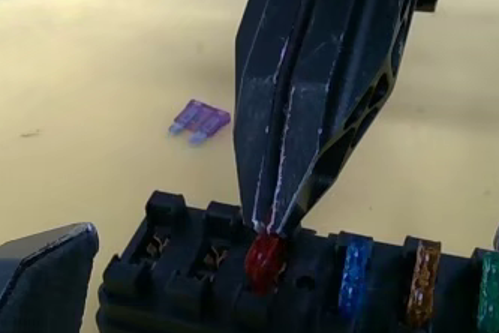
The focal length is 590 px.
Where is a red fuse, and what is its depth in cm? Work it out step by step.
Position in the image: (265, 257)
Edge pixels: (252, 288), (277, 234)
Apparent span = sqrt((277 - 252)^2 + (288 - 234)^2) = 60 px
Real span: about 1.3 cm
Distance = focal length * real span / apparent span = 590 * 1.3 / 60 = 12.8 cm
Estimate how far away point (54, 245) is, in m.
0.09
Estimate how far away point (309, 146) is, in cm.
11.5
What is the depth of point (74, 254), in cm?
9.3
